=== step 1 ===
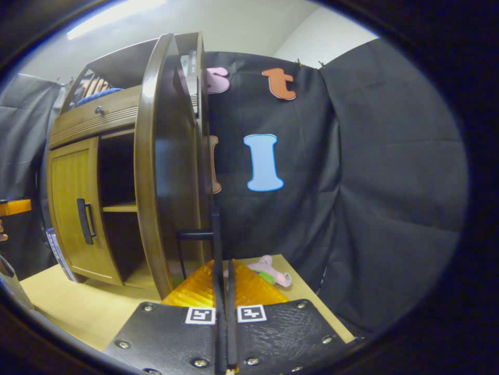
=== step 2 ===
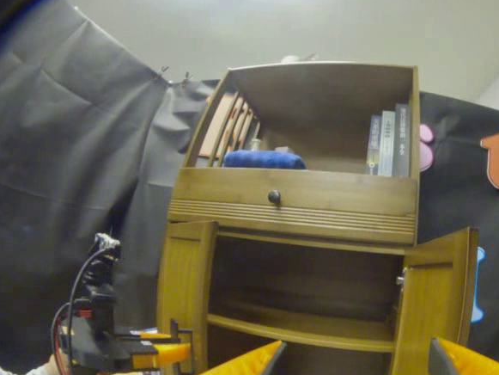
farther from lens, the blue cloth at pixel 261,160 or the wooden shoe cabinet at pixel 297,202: The blue cloth
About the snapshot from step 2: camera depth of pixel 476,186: 76 cm
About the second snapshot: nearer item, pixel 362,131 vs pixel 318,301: Pixel 318,301
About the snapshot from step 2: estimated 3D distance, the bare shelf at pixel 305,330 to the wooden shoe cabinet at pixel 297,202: 33 cm
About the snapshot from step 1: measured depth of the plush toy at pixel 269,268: 49 cm
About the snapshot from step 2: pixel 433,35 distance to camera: 169 cm
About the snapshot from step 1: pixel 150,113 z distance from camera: 10 cm
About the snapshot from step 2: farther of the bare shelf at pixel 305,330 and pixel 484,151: Pixel 484,151
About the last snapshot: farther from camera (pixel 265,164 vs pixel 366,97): Pixel 366,97
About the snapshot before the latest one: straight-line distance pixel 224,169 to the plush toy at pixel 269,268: 50 cm
